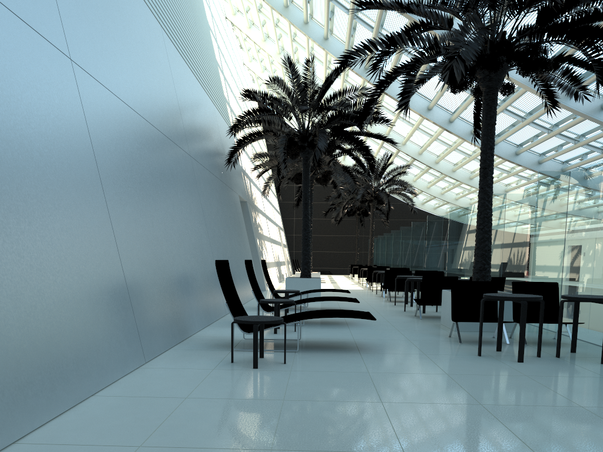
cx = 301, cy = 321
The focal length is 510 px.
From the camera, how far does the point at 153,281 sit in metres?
6.53

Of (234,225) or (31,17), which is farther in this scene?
(234,225)

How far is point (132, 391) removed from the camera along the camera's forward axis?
4512 millimetres

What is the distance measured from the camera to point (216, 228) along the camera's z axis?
11.6 m

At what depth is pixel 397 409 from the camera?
4074mm

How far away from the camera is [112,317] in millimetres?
5078

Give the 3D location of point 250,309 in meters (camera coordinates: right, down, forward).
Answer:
(-1.19, -0.28, 11.96)

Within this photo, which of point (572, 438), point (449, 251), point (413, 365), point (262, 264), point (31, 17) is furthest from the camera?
point (449, 251)

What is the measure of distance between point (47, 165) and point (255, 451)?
3.11m

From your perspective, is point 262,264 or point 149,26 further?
point 262,264

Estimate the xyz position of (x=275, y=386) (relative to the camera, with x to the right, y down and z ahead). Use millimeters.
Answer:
(-238, 603, 4768)

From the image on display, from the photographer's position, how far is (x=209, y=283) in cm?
973

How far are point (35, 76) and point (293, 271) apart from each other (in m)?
35.0

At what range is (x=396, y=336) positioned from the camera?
7955 millimetres

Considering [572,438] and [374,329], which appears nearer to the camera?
[572,438]

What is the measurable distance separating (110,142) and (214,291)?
428cm

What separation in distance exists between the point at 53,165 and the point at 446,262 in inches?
535

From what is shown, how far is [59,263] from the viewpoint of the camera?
4.25m

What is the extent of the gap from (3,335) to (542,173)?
806cm

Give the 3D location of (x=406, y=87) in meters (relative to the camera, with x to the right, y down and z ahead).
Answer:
(1.57, -3.51, 7.70)

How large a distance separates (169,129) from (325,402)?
675cm

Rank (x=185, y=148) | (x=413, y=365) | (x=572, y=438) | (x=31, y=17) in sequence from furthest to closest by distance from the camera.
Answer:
1. (x=185, y=148)
2. (x=413, y=365)
3. (x=31, y=17)
4. (x=572, y=438)

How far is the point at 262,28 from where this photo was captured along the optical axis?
24.1 metres
